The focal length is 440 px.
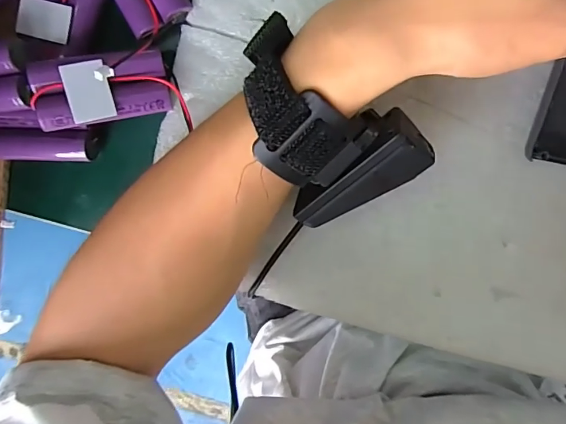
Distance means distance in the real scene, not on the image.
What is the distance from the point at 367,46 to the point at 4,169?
0.240 metres

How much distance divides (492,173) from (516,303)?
7.2 cm

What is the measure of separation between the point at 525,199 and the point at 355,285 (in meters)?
0.105

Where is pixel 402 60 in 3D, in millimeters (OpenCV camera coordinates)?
(43, -54, 146)

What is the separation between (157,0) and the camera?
231mm

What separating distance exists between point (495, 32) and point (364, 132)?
0.224 ft

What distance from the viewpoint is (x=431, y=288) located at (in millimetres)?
243

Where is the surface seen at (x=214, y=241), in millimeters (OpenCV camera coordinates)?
(-29, 12, 197)

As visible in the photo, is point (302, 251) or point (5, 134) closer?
point (302, 251)

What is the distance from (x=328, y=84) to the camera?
0.504 ft

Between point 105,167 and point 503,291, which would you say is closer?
point 503,291

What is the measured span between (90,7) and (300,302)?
0.205 metres

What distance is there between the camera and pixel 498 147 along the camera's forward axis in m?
0.225

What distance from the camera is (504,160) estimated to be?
0.741 ft

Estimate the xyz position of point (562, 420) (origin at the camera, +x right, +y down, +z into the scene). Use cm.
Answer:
(18.3, 13.4, 29.1)

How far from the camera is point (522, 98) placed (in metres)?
0.216

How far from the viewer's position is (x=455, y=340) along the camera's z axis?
0.246 metres

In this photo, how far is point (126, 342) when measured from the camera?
0.220 metres

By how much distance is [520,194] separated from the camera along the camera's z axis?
228mm

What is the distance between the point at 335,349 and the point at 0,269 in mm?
252

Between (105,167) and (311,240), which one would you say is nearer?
(311,240)
